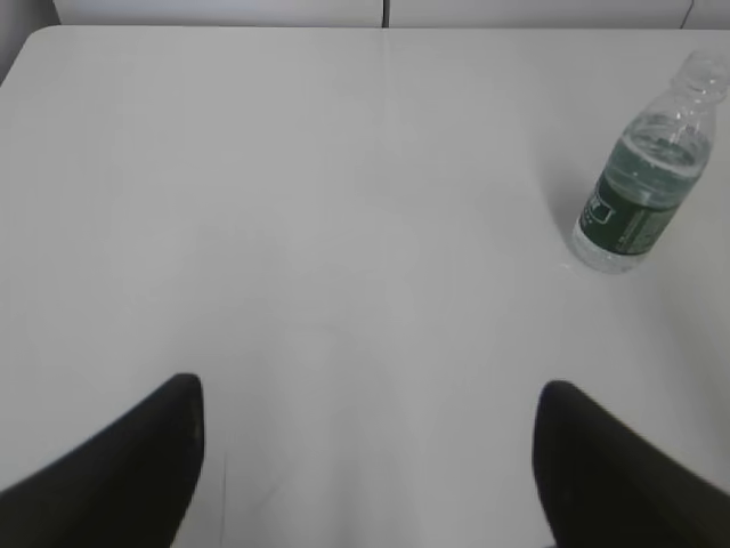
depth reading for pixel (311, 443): 0.343 meters
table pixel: (285, 204)
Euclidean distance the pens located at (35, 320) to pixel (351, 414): Not in frame
